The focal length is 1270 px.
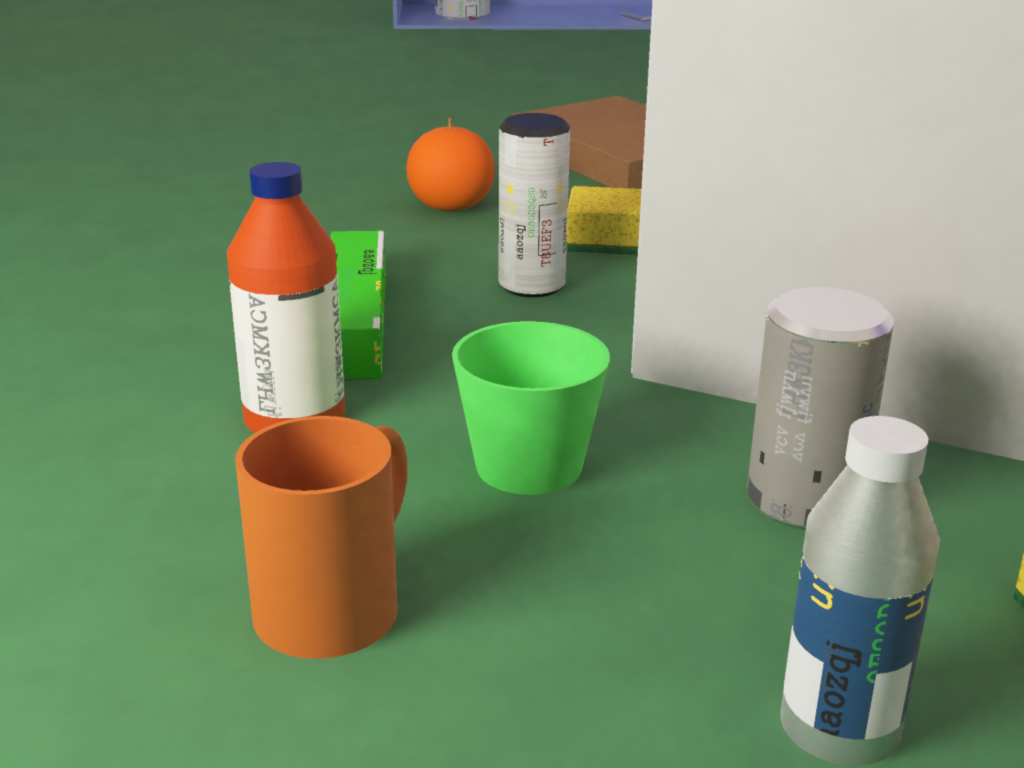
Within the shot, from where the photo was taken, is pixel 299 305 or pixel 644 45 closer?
pixel 299 305

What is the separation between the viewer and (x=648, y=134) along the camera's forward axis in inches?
31.11

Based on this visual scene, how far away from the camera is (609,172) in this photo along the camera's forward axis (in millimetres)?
1222

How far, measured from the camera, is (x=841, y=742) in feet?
1.77

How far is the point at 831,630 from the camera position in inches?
20.43

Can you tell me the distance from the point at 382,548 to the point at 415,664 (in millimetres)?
58

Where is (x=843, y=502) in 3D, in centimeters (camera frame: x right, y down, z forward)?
(13.2, 4.7, 50.5)

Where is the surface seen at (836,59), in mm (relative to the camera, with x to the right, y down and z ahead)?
(185, -185, 723)

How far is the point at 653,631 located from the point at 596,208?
514mm

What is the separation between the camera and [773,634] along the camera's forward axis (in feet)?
2.04

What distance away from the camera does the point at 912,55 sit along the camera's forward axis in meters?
0.70

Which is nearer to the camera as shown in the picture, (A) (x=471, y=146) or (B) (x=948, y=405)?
(B) (x=948, y=405)

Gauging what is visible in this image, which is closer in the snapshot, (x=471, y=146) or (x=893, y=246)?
(x=893, y=246)

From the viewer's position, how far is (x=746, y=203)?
78.2 centimetres

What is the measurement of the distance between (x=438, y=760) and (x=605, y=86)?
1169 millimetres

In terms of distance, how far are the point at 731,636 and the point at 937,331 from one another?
0.26m

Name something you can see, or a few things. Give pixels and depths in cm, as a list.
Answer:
- mug [321,535]: 57.3 cm

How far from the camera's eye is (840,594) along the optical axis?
509 millimetres
